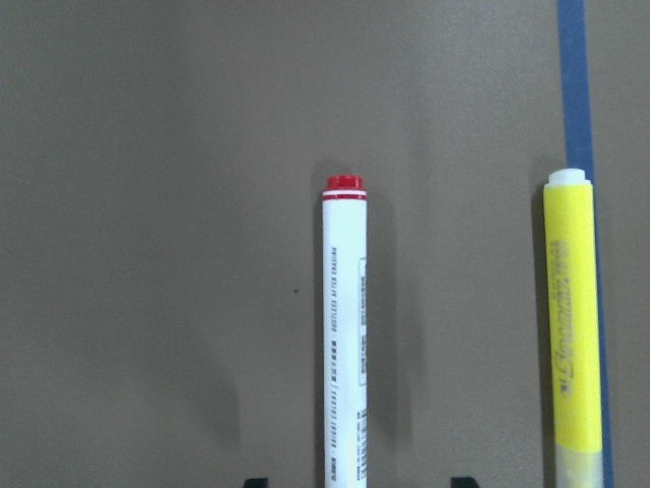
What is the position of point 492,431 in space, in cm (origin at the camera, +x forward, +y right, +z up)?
(17.8, 6.3, -7.0)

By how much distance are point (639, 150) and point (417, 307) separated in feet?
0.330

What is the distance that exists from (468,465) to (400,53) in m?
0.157

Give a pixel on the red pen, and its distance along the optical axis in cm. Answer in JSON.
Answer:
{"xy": [345, 337], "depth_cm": 16.4}

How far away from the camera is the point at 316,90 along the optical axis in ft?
0.582

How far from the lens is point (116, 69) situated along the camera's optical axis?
17.8 centimetres

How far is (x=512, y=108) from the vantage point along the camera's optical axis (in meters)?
0.177

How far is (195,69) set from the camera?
0.177 meters

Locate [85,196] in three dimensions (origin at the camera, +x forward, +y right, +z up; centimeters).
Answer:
(17.8, -9.0, 1.9)

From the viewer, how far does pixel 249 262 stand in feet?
0.585

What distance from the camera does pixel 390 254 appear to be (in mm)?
178

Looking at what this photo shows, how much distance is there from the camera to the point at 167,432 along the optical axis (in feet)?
0.586

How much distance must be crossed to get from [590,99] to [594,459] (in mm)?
130

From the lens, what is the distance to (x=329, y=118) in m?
0.177

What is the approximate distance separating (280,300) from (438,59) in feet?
0.355
